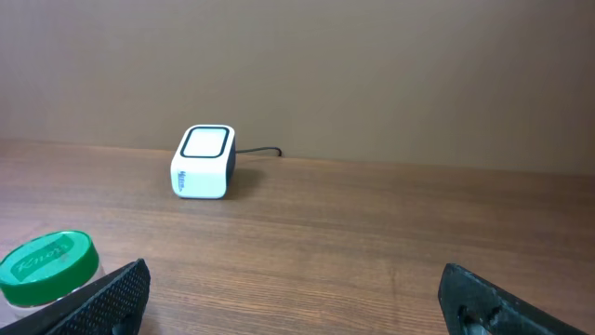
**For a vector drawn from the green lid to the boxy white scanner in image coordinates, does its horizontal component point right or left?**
Right.

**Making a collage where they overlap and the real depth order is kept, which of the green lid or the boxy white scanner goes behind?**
The boxy white scanner.

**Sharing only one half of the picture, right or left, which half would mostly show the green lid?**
Left.

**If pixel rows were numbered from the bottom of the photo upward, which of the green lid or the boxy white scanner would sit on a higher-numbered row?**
The boxy white scanner.

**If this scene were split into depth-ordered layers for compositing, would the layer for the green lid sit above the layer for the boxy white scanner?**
Yes.

